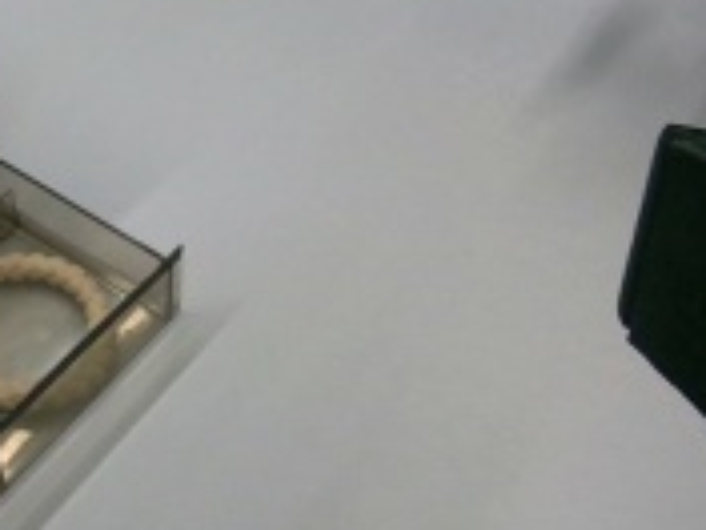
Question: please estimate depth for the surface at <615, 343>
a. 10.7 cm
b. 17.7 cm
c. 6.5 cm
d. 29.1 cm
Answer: d.

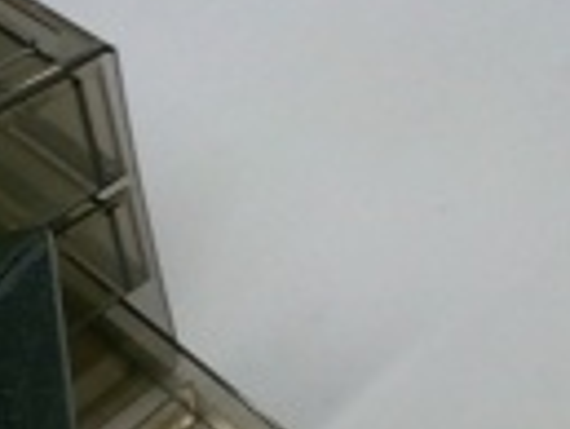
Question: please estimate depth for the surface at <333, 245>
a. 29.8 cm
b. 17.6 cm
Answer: a.

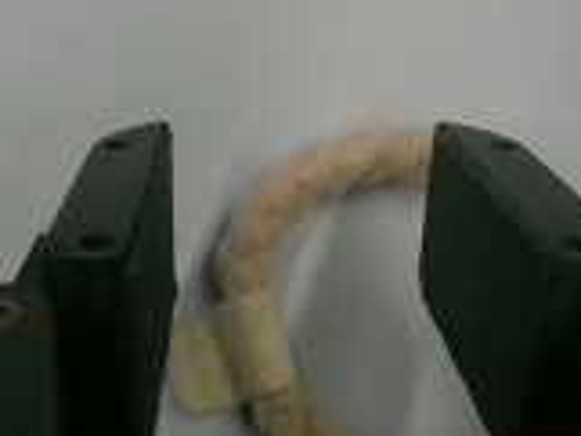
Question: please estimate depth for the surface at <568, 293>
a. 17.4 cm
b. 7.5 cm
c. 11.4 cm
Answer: b.

